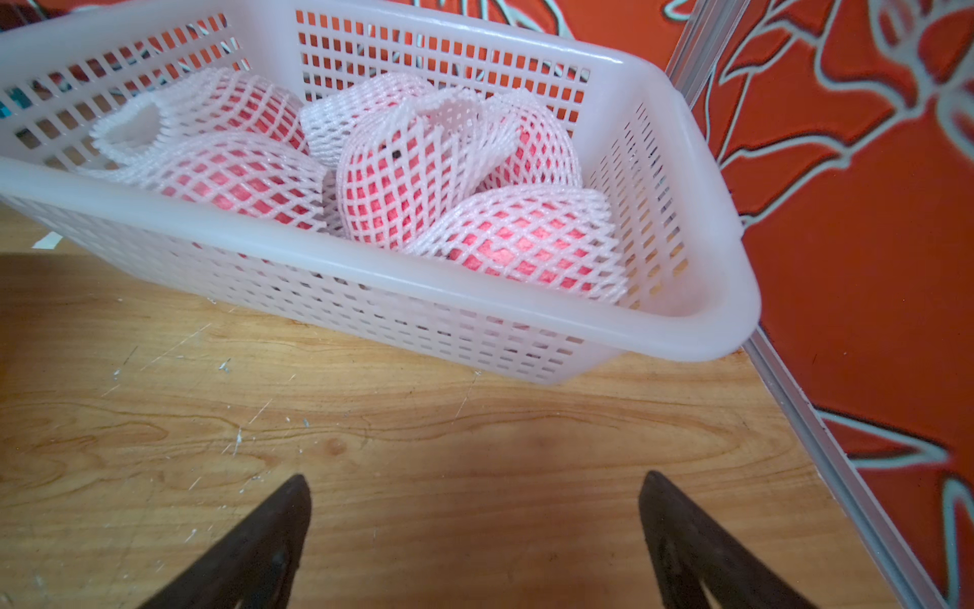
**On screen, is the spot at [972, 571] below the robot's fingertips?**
yes

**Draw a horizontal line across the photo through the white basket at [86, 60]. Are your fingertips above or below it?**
below

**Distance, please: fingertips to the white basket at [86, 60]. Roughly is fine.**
12 in

